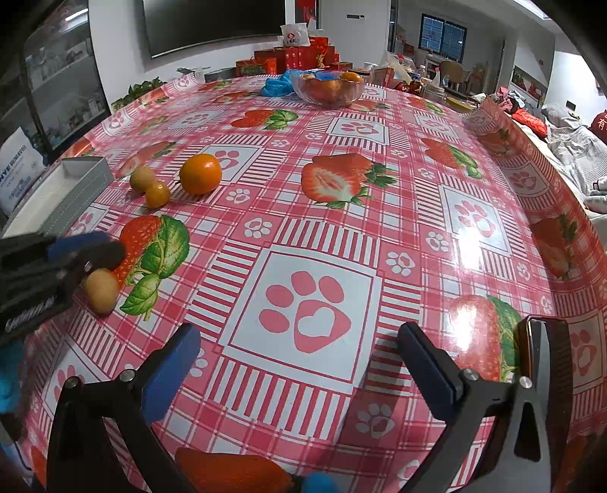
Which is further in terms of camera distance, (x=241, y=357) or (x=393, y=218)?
(x=393, y=218)

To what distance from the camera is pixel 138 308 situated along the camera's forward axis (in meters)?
0.12

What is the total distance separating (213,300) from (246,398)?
5.8 centimetres

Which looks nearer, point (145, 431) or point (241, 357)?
point (145, 431)

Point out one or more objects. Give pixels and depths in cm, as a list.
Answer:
- tan oval fruit (100, 290): 10.8 cm

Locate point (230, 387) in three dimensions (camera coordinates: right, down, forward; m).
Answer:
(-0.032, 0.062, 0.097)

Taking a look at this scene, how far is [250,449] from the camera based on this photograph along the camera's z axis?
0.259 ft

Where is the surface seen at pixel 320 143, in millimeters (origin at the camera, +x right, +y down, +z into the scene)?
(25, -125, 229)

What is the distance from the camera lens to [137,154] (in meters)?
0.25

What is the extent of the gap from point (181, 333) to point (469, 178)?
0.995 feet

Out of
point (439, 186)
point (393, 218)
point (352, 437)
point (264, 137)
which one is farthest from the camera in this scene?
point (264, 137)

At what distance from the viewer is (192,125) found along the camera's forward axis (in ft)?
0.94

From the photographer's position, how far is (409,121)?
0.29 meters

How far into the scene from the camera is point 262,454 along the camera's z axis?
78 mm

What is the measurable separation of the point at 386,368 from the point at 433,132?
34.3 cm

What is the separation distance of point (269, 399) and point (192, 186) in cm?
15.8

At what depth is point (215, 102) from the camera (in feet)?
1.16

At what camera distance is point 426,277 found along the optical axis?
13.2 cm
